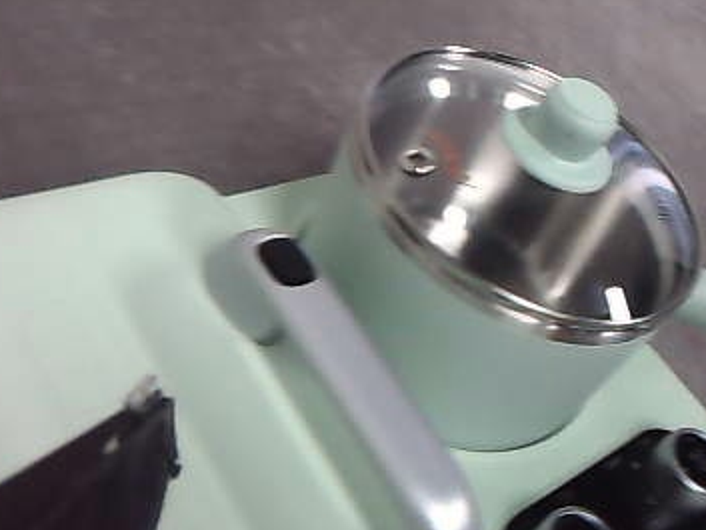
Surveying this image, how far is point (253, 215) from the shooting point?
16.75 inches

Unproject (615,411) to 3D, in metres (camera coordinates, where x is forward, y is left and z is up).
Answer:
(0.422, -0.123, -0.069)

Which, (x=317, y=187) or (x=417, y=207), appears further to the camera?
(x=317, y=187)

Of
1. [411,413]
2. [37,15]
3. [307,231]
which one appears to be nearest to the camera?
[411,413]

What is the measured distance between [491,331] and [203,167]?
24.7 centimetres

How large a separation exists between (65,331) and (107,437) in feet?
0.716

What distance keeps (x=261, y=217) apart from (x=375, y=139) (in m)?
0.100

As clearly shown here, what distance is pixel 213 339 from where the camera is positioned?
33.5 cm

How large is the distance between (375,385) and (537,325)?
6.4 cm

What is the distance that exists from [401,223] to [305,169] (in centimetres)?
22.8

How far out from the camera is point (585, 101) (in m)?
0.341

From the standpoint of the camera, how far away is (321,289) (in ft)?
1.031

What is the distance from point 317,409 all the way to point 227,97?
30.1 cm

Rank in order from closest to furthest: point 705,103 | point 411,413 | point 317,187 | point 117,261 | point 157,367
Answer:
point 411,413 < point 157,367 < point 117,261 < point 317,187 < point 705,103

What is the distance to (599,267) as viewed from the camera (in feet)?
1.105

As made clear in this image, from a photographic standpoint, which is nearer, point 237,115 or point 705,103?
point 237,115

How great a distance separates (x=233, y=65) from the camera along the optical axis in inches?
23.14

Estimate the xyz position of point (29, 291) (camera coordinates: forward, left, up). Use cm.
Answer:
(32.6, 10.8, -0.8)

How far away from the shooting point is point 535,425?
1.237 ft

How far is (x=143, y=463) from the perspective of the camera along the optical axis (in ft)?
0.386

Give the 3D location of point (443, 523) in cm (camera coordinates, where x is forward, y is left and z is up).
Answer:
(27.9, -2.7, -7.7)

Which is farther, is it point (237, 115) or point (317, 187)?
point (237, 115)

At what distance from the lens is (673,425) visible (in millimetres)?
428
